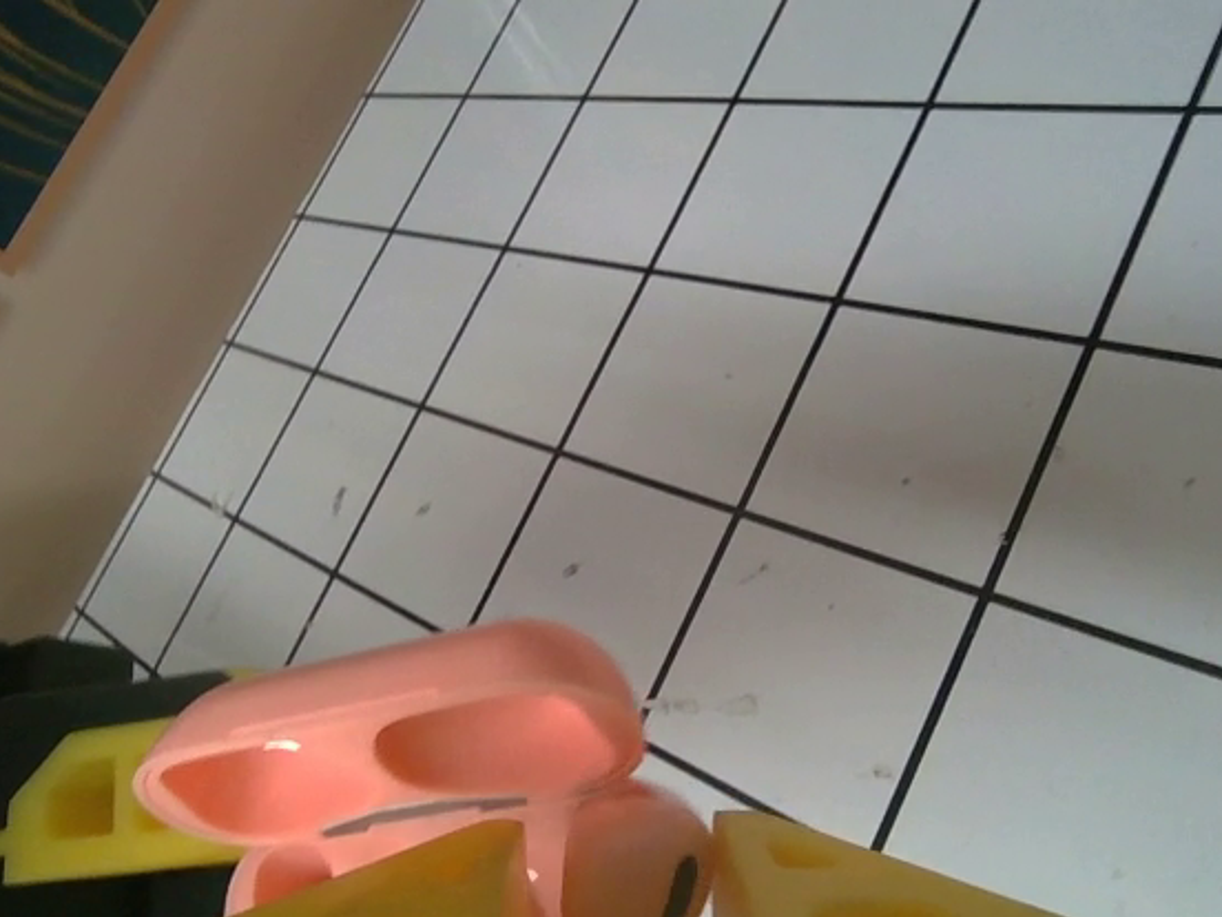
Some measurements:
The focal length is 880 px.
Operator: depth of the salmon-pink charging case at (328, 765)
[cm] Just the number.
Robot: 9.8
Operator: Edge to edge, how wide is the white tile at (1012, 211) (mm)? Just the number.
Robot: 93
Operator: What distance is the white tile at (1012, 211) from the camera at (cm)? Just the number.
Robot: 34.3
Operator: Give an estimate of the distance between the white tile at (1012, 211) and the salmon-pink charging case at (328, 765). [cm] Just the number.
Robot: 35.0
